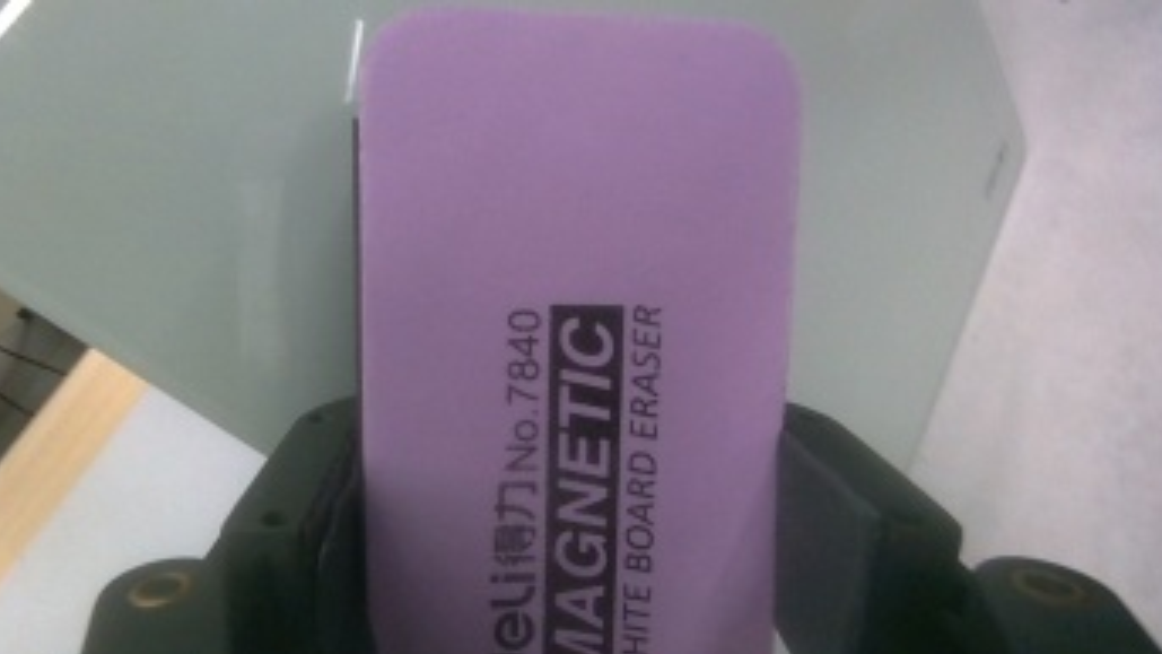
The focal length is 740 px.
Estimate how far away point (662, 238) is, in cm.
8.4
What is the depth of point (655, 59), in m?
0.08
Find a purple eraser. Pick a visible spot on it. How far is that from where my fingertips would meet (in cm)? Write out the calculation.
Where the fingertips would meet: pixel (550, 455), depth ≈ 11.4 cm
Purple eraser: pixel (581, 144), depth ≈ 8.2 cm
Forward = object depth - fingertip depth = 8.2 - 11.4 = -3.2 cm
Right of the fingertips ≈ 0.1 cm
Down from the fingertips ≈ -3.7 cm
Straight-line distance = √(forward² + right² + down²) = √((-3.2)² + 0.1² + (-3.7)²) = 4.9 cm
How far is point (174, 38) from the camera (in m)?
0.09
